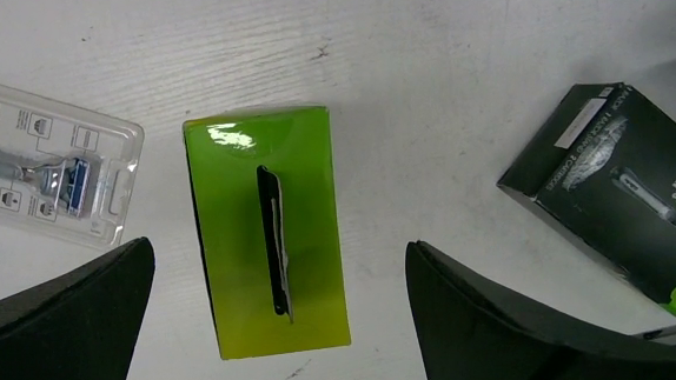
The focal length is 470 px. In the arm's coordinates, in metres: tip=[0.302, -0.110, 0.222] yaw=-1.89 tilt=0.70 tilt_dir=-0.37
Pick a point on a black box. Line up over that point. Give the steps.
Black box: pixel (596, 172)
Going straight down, the gripper lands at: (281, 228)
Error right in the picture ~ 0.210 m
Error up in the picture ~ 0.004 m
Picture right, in the arm's axes = (cos(yaw), sin(yaw)) = (cos(-1.89), sin(-1.89)) = (-0.314, -0.949)
Picture up, in the arm's axes = (-sin(yaw), cos(yaw)) = (0.949, -0.314)
Move = error right * picture right + error up * picture up = 0.210 * (-0.314, -0.949) + 0.004 * (0.949, -0.314) = (-0.062, -0.201) m
Goal = tip + move = (0.302, -0.110) + (-0.062, -0.201) = (0.240, -0.311) m
Distance to move = sqrt((-0.062)**2 + (-0.201)**2) = 0.210 m
Lined up already (within 0.02 m)? 0.210 >= 0.02, so no
